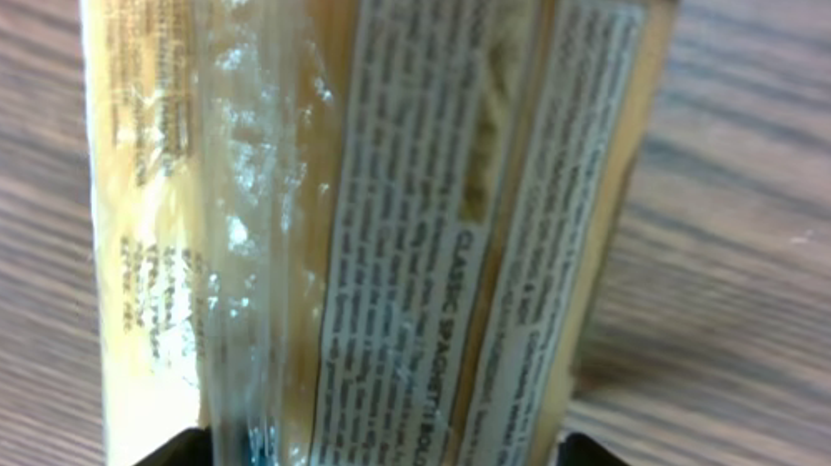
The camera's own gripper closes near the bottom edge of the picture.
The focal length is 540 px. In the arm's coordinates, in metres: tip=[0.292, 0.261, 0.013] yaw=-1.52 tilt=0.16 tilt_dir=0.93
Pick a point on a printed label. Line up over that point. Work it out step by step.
Printed label: pixel (597, 20)
Going straight down, the gripper lands at: (388, 458)
Error right in the picture ≈ 0.026 m
Error up in the picture ≈ 0.070 m
Picture right, in the arm's axes = (cos(yaw), sin(yaw)) = (cos(-1.52), sin(-1.52)) = (0.051, -0.999)
Picture up, in the arm's axes = (-sin(yaw), cos(yaw)) = (0.999, 0.051)
Move = error right * picture right + error up * picture up = 0.026 * (0.051, -0.999) + 0.070 * (0.999, 0.051) = (0.071, -0.022) m
New position = tip + move = (0.292, 0.261) + (0.071, -0.022) = (0.363, 0.239) m
Length of the move = sqrt(0.071^2 + (-0.022)^2) = 0.074 m
Lined up already (within 0.02 m)? 0.074 >= 0.02, so no
